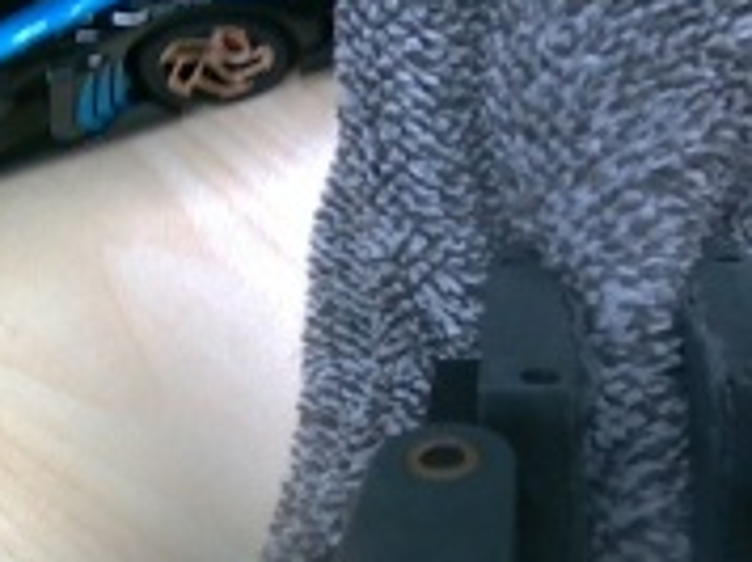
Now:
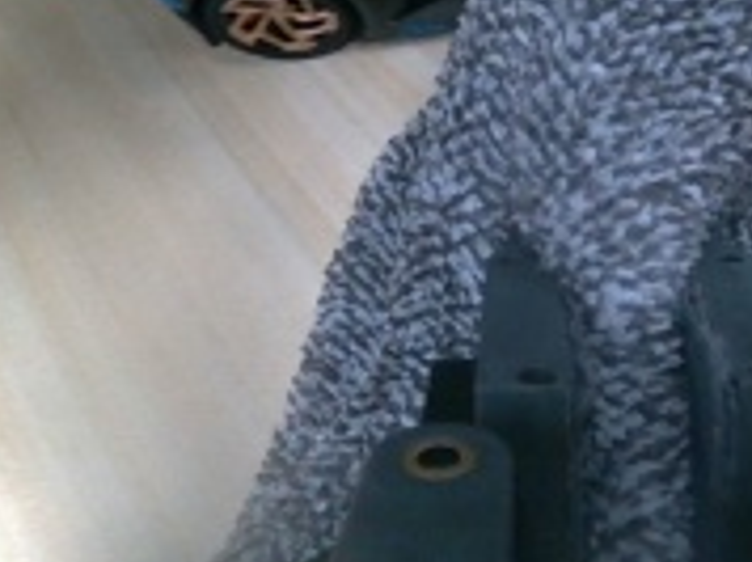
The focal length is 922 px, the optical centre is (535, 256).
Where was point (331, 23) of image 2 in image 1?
out of view
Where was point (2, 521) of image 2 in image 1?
out of view
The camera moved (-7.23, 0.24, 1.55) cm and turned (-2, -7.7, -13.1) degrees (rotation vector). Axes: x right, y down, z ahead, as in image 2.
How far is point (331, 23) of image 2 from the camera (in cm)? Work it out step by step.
In image 1: out of view, so can't triangulate
Estimated depth ≈ 13.9 cm
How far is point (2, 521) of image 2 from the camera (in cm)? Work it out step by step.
In image 1: out of view, so can't triangulate
Estimated depth ≈ 13.0 cm
